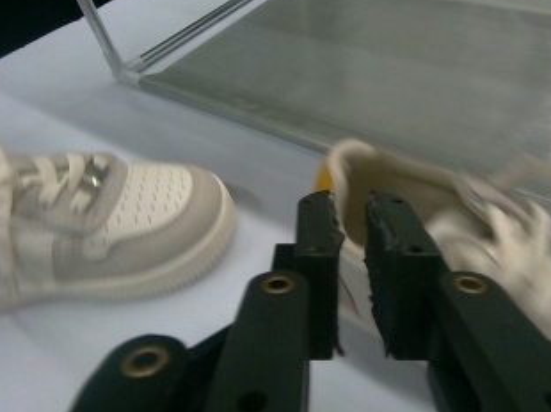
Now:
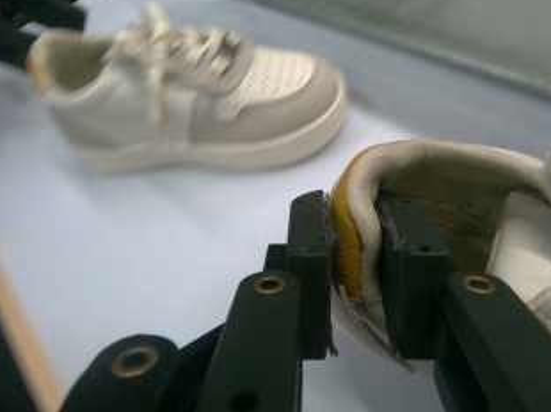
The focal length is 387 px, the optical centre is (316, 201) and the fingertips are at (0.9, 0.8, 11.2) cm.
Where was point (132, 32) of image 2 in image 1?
out of view
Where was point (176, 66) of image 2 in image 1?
[29, 208]
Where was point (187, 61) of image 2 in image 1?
[42, 200]
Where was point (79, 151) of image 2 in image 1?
out of view
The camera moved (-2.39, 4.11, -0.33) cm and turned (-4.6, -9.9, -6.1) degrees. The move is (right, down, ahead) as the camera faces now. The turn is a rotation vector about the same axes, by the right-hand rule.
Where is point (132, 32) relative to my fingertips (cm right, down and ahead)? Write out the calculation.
Same point in image 1: out of view, so can't triangulate
Estimated depth ≈ 17.1 cm
Right of the camera = (x − centre x) × depth / focal length = (132 − 316) × 17.1 / 387 = -8.1 cm
Down from the camera = (y − centre y) × depth / focal length = (32 − 201) × 17.1 / 387 = -7.5 cm
From the fingertips = (right, down, depth) − fingertips = (-8.1, -7.5, 17.1) − (0.9, 0.8, 11.2) = (-9.0, -8.3, 5.9) cm
If I closed now, would that point be between the fingertips? no
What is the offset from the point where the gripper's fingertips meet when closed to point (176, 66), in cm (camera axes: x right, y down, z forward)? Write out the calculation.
Same point in image 1: (29, 208)
Lens distortion: small
Without the rotation = (29, 208) rotated by (4.6, 9.9, 6.1) degrees = (123, 153)
Disparity in y = 153 − 66 = 87 px
Pixels from centre = 153 − 201 = -48 px
Depth = (focal length × move down − pixels from centre × move ahead) / disparity = (387 × 4.11 − (-48) × (-0.33)) / 87 = (1590.57 − 15.84) / 87 = 1574.73 / 87 = 18.1 cm
Right of the camera = (x − centre x) × depth / focal length = (176 − 316) × 18.1 / 387 = -6.5 cm
Down from the camera = (y − centre y) × depth / focal length = (66 − 201) × 18.1 / 387 = -6.3 cm
From the fingertips = (right, down, depth) − fingertips = (-6.5, -6.3, 18.1) − (0.9, 0.8, 11.2) = (-7.4, -7.1, 6.9) cm
If I closed now, would that point be between the fingertips? no
